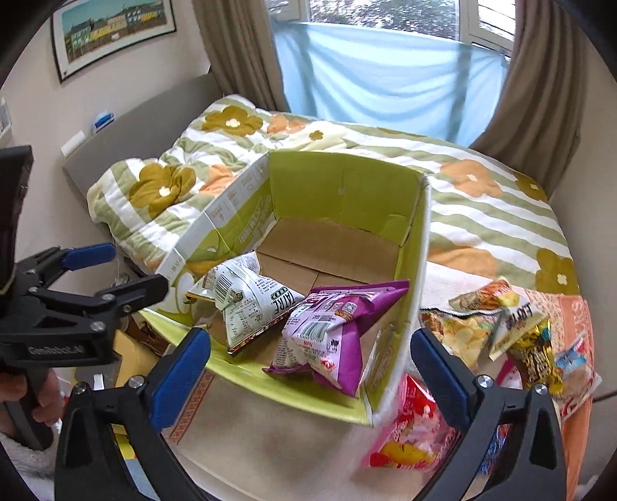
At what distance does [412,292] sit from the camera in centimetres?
17.4

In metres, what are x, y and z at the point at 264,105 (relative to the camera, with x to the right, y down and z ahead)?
(-0.290, -1.010, 1.267)

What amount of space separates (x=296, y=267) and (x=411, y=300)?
0.656ft

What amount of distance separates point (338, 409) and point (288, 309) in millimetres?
140

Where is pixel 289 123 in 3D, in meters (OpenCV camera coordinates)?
(-0.102, -0.699, 1.043)

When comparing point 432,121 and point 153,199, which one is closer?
point 153,199

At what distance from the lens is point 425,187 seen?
253mm

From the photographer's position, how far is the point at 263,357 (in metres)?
0.258

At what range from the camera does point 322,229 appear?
375mm

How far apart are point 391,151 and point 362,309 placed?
868 mm

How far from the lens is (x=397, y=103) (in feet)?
3.386

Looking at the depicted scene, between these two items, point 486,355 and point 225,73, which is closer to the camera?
point 486,355

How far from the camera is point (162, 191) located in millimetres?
742

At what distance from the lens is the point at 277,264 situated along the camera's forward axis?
0.351 m

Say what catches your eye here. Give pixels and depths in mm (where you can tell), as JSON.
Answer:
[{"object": "flowered green-striped quilt", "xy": [482, 200], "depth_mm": 642}, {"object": "open cardboard box", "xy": [343, 185], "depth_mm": 343}, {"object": "orange cloth", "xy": [571, 316]}, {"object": "white snack bag", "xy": [255, 299], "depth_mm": 238}, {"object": "purple snack bag", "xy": [332, 328], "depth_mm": 171}]

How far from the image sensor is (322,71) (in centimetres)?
105.2

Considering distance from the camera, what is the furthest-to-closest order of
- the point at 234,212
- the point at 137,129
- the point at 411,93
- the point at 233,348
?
1. the point at 411,93
2. the point at 137,129
3. the point at 234,212
4. the point at 233,348

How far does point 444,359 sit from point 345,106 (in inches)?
57.21
